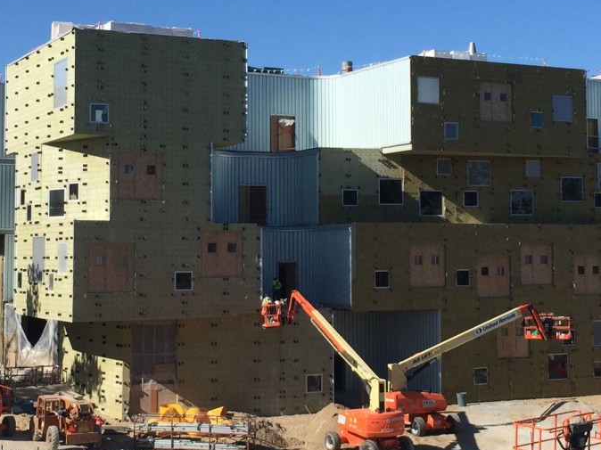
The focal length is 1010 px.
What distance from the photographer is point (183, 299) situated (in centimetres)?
3924

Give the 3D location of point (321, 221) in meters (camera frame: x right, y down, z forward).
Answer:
(0.95, -0.17, 45.79)

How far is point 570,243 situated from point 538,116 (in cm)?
633

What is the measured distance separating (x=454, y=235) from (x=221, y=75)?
44.7ft

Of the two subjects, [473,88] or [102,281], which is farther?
[473,88]

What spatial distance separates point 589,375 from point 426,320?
901cm

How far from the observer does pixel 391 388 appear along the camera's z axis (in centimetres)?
3612

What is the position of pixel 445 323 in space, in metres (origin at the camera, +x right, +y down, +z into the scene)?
(6.56, 4.47, 45.89)

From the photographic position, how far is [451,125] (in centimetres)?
4610

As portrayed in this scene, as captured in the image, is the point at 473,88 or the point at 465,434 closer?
the point at 465,434

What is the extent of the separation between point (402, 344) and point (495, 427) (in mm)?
7875

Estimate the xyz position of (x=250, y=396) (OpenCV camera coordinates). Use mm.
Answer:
(-2024, 6875, 41071)

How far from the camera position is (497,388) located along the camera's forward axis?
153ft

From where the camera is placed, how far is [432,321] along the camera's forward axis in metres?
46.1

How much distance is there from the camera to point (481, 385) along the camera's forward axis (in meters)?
46.3

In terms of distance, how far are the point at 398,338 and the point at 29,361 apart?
55.7ft

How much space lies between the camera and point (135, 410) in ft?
129

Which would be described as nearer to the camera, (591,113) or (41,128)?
(41,128)

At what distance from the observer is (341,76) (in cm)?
5013

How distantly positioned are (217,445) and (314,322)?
7065 mm

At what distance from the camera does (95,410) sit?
40592 mm
